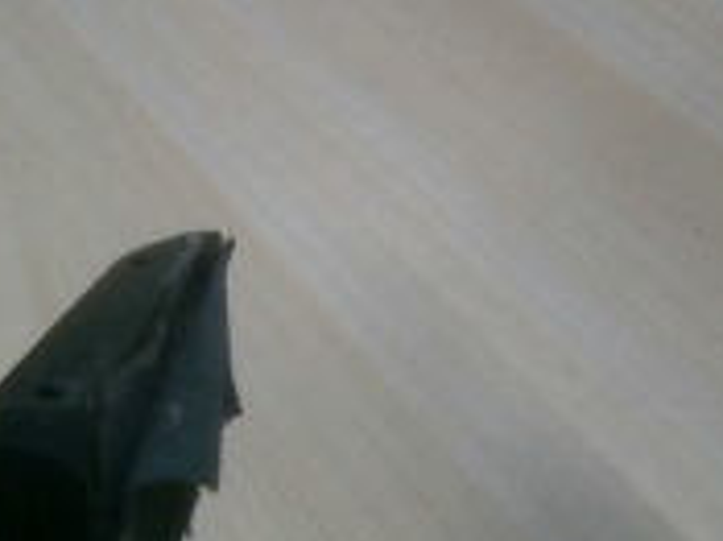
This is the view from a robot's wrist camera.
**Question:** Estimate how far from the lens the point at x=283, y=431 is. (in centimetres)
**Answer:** about 15.8 centimetres

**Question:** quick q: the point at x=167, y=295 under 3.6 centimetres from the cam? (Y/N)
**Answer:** N

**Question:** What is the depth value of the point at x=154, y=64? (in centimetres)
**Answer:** about 20.8 centimetres

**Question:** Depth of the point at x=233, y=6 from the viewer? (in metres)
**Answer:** about 0.215 metres

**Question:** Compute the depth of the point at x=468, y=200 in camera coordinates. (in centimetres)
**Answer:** about 17.7 centimetres

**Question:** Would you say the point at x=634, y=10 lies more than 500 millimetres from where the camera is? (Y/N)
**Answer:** N

